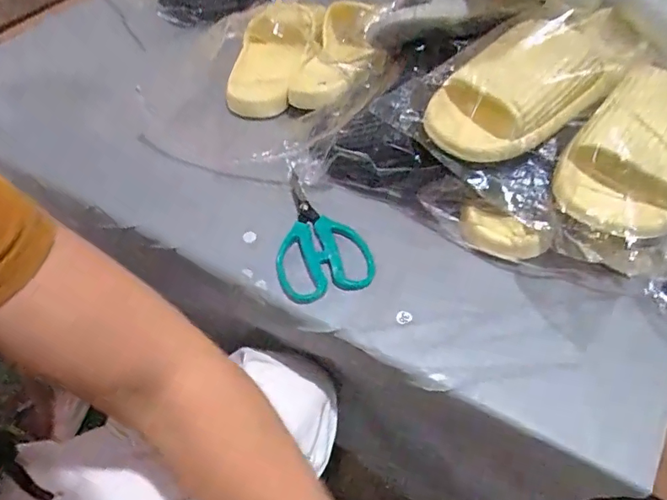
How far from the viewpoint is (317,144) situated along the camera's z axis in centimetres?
50.4

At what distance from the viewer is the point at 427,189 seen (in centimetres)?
46.3

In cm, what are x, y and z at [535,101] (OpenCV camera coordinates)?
(16.1, -11.9, 40.3)

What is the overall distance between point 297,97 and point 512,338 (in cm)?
35.6

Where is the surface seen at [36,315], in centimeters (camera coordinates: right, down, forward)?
(-16.3, 3.6, 26.9)

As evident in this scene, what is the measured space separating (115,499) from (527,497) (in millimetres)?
375

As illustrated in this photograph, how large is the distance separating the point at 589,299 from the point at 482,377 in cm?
12.5

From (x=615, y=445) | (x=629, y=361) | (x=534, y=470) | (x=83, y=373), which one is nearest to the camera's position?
(x=83, y=373)

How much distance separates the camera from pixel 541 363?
15.62 inches

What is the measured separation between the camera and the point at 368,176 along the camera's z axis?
491mm

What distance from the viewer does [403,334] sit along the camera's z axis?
41.2 centimetres

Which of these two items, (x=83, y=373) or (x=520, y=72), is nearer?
(x=83, y=373)

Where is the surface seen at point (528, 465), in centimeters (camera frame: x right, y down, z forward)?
(18.1, 20.0, 46.8)

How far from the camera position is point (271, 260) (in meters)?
0.612

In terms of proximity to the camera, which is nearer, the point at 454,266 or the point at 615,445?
the point at 615,445

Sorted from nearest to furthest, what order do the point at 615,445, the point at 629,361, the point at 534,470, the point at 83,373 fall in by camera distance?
the point at 83,373
the point at 615,445
the point at 629,361
the point at 534,470

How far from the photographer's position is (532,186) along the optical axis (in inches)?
17.22

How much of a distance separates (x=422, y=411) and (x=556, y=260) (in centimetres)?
19.1

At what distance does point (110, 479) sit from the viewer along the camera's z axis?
16.22 inches

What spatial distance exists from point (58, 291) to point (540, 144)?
0.383 meters

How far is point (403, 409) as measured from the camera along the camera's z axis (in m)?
0.502

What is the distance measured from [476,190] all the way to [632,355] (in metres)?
0.180

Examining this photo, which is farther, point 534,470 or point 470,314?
point 534,470
